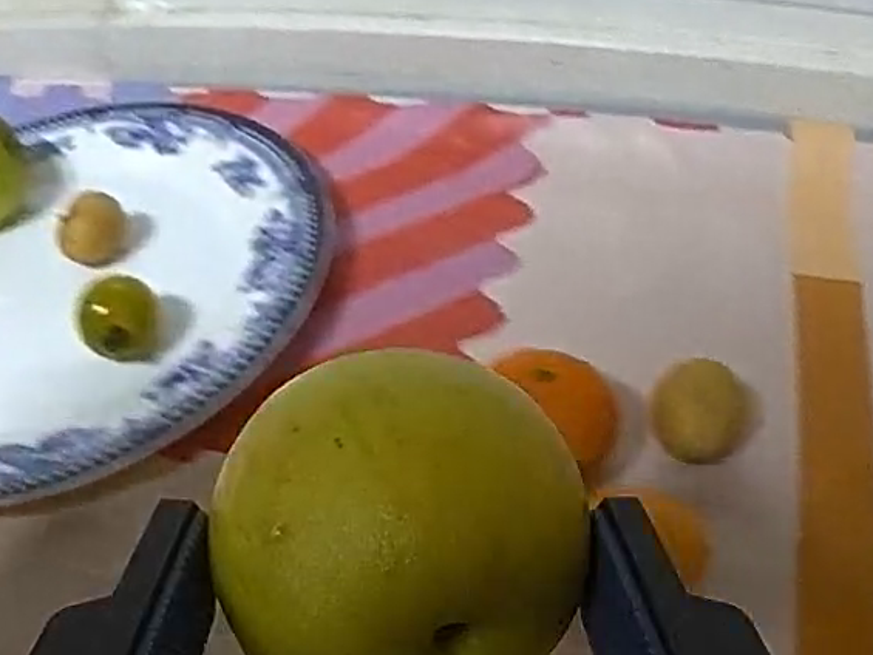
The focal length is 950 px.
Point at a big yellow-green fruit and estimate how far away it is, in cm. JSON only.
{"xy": [404, 561], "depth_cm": 9.7}
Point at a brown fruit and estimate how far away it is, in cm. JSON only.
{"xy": [91, 224], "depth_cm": 33.4}
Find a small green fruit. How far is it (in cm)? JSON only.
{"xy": [118, 317], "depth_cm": 29.2}
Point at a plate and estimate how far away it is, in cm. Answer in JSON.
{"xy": [230, 345], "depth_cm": 29.3}
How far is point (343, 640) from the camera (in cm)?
9.7
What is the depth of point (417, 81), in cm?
39.3
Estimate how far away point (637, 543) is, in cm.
10.4
